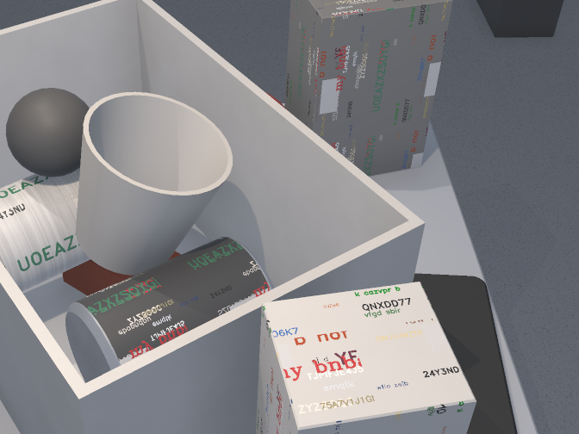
### How big is the depth gap between the ball @ x=47, y=132 and the spot at pixel x=326, y=353? Round it.
Along the optical axis, the ball @ x=47, y=132 is offset behind the spot at pixel x=326, y=353 by 0.16 m.

### Depth of the spot at pixel x=505, y=175 from the viewer? Round it.
From the lens, the spot at pixel x=505, y=175 is about 2.00 m away.

### Is it the cup @ x=150, y=157 or the spot at pixel x=142, y=375 that's farther from the camera?
Out of the cup @ x=150, y=157 and the spot at pixel x=142, y=375, the one further from the camera is the cup @ x=150, y=157.

### Please compute the straight-line distance between the cup @ x=150, y=157 and the spot at pixel x=250, y=159. Round it.
In the real scene, the cup @ x=150, y=157 and the spot at pixel x=250, y=159 are separated by 0.07 m, point to point.

